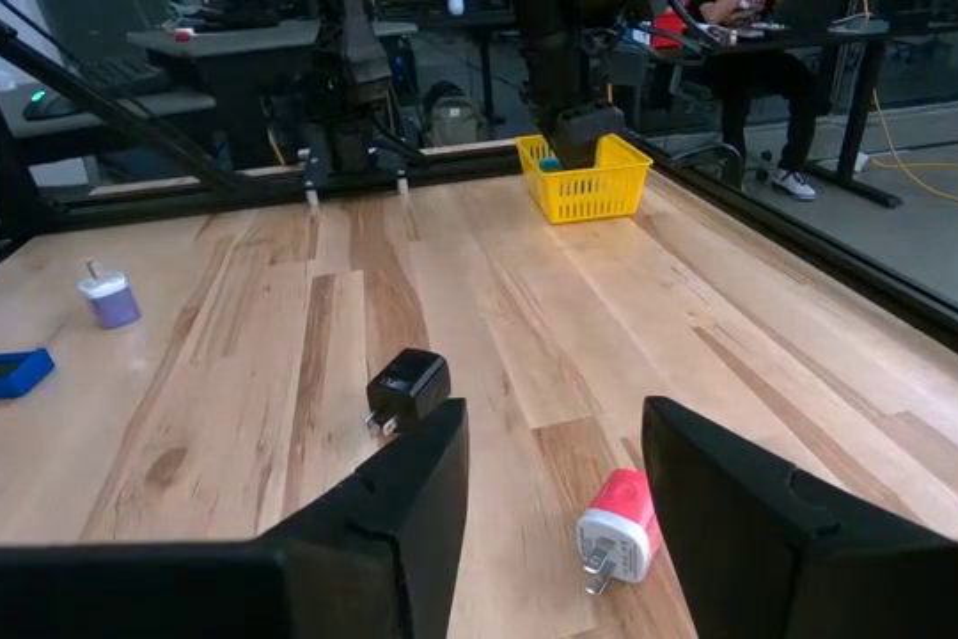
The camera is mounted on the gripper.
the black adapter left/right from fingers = left: 6.8 cm
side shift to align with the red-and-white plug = right: 3.1 cm
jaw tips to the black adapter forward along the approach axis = 18.1 cm
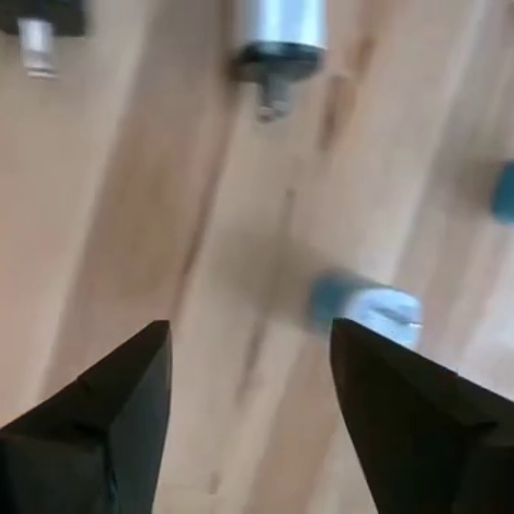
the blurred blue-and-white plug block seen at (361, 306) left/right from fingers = right: 4.2 cm
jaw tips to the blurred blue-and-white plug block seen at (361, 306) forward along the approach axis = 5.8 cm
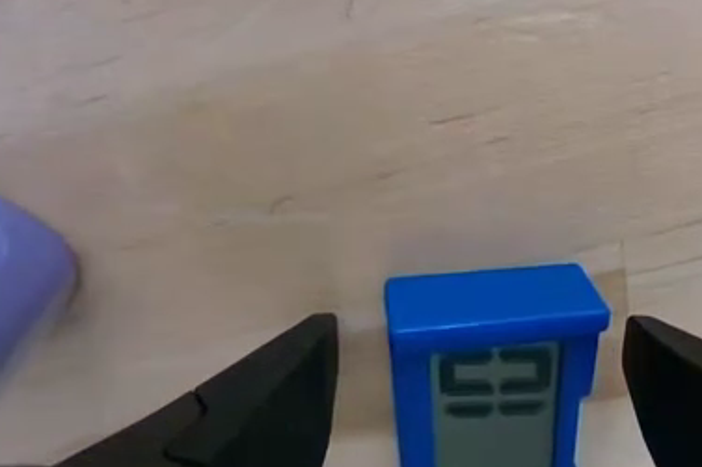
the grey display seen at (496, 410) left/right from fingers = right: 0.2 cm
